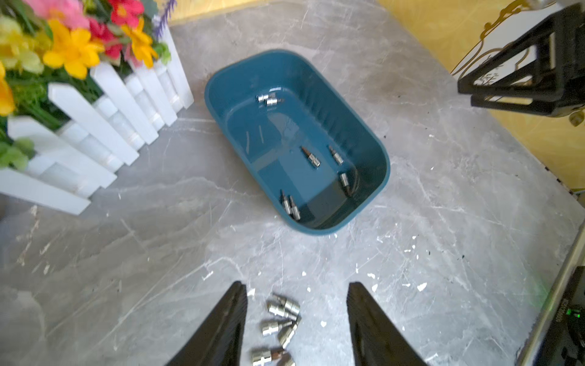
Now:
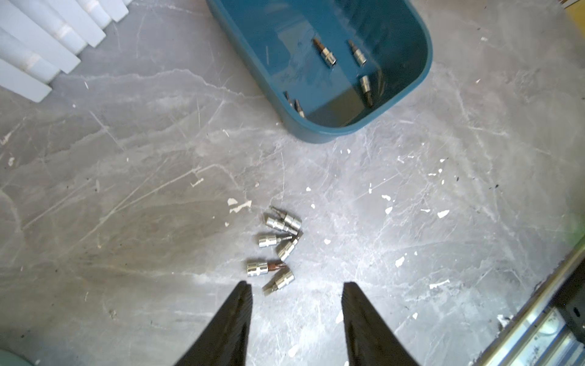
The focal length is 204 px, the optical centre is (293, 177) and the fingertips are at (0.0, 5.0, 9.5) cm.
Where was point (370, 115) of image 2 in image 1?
[352, 213]
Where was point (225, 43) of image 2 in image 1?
[232, 154]
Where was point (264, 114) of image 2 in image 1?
[264, 209]
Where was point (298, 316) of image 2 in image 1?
out of view
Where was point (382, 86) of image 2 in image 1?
[358, 182]
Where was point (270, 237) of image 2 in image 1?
[272, 324]
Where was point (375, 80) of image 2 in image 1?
[352, 176]
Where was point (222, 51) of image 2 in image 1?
[231, 160]
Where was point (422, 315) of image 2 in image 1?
out of view
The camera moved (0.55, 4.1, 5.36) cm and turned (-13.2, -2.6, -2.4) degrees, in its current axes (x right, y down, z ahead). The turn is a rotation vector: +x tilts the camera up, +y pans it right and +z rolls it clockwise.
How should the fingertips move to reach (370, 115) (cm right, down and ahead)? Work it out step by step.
In image 1: (352, 213)
Lens distortion: small, but non-square pixels can throw off triangulation
Depth by eye ≈ 17.3 cm
Right of the camera ≈ 6.5 cm
Down from the camera ≈ -4.9 cm
From the fingertips = (right, down, depth) − fingertips = (6.5, -4.9, 17.3) − (0.0, 5.0, 9.5) = (6.5, -9.9, 7.8) cm
Is that point where the fingertips would close? no
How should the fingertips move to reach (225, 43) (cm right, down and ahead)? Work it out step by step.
In image 1: (232, 154)
Lens distortion: small, but non-square pixels can throw off triangulation
Depth by eye ≈ 23.6 cm
Right of the camera ≈ -8.0 cm
Down from the camera ≈ -14.6 cm
From the fingertips = (right, down, depth) − fingertips = (-8.0, -14.6, 23.6) − (0.0, 5.0, 9.5) = (-8.0, -19.6, 14.1) cm
Is that point where the fingertips would close? no
